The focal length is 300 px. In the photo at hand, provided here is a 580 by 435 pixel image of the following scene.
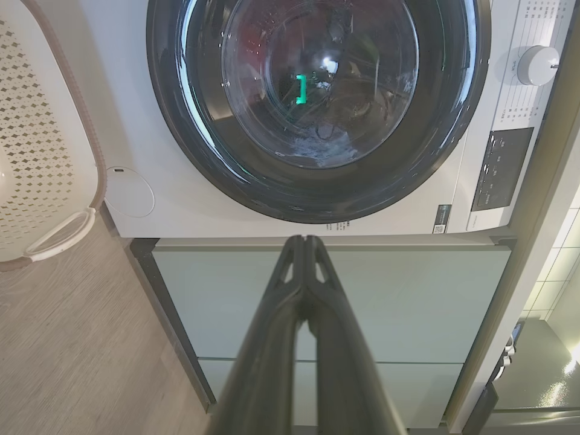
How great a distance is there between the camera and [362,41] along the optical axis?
43.0 centimetres

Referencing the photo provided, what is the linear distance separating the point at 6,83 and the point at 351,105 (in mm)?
488

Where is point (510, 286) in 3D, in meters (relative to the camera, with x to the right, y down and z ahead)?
(0.489, 0.154, 0.623)

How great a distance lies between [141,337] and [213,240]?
36.1 cm

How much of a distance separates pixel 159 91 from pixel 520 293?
0.799 metres

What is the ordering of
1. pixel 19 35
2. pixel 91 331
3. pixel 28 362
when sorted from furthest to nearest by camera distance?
pixel 91 331 > pixel 28 362 > pixel 19 35

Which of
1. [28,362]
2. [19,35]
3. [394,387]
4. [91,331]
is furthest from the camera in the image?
[394,387]

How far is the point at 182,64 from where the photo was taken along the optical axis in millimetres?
436

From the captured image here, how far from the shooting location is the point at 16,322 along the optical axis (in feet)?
1.572

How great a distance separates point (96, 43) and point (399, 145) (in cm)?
50.8

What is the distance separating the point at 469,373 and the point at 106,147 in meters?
1.074

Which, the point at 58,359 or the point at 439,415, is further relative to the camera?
the point at 439,415

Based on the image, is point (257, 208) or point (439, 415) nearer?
point (257, 208)

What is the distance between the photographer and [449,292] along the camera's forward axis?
2.111 feet

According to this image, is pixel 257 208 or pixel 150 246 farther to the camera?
pixel 150 246

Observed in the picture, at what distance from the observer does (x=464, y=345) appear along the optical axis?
29.47 inches

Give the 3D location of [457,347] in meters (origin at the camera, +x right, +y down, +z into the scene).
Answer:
(0.438, 0.342, 0.753)

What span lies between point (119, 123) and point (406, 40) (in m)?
0.490

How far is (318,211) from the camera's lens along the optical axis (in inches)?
20.72

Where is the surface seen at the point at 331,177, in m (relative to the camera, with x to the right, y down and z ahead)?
(0.072, -0.069, 0.517)

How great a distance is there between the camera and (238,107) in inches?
19.32

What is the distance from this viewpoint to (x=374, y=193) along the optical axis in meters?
0.501

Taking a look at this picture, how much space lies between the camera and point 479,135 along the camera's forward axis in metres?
0.447
